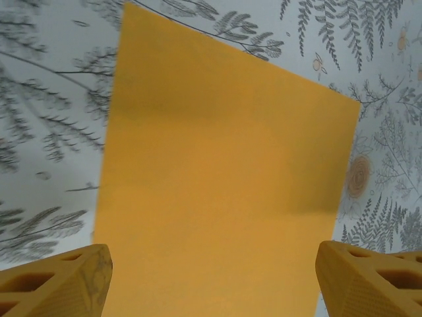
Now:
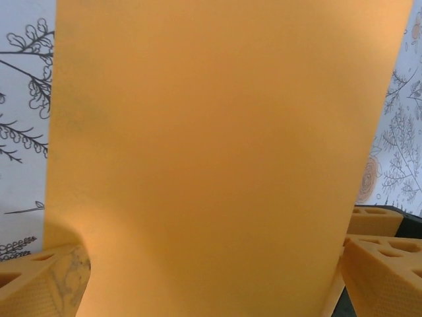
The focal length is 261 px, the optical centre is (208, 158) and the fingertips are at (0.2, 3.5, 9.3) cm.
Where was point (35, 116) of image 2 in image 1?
[88, 118]
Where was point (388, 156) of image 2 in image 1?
[379, 156]
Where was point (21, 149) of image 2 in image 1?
[78, 143]
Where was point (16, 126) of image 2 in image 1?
[76, 125]
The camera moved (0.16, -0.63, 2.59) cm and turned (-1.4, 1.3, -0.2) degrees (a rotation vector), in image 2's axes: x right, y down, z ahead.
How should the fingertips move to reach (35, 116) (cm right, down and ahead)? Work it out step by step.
Match in image 1: (88, 118)
Lens distortion: small
With the camera's turn undone = (88, 118) rotated by (1.4, -1.3, 0.2) degrees = (80, 111)
Disparity in x = 80 - 35 = 45 px
Pixels from centre = 80 - 208 = -128 px
Depth = (focal length × move right - pixels from centre × move ahead) / disparity = (261 × 0.16 - (-128) × 2.59) / 45 = (41.76 - (-331.52)) / 45 = 373.28 / 45 = 8.3 cm
Right of the camera = (x - centre x) × depth / focal length = (35 - 208) × 8.3 / 261 = -5.5 cm
Down from the camera = (y - centre y) × depth / focal length = (116 - 158) × 8.3 / 261 = -1.3 cm
Offset = (right, down, depth) - fingertips = (-5.5, -1.3, 8.3) - (0.2, 3.5, 9.3) = (-5.7, -4.8, -1.0) cm
Between the fingers? no
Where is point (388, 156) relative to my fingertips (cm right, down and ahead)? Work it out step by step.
Match in image 1: (379, 156)
Lens distortion: small
With the camera's turn undone = (379, 156) rotated by (1.4, -1.3, 0.2) degrees = (371, 150)
Disparity in x = 371 - 388 = -17 px
Pixels from centre = 371 - 208 = 163 px
Depth = (focal length × move right - pixels from centre × move ahead) / disparity = (261 × 0.16 - 163 × 2.59) / (-17) = (41.76 - 422.17) / (-17) = -380.41 / (-17) = 22.4 cm
Right of the camera ≈ 15.7 cm
Down from the camera ≈ -0.2 cm
Offset = (right, down, depth) - fingertips = (15.7, -0.2, 22.4) - (0.2, 3.5, 9.3) = (15.5, -3.7, 13.1) cm
Between the fingers? no
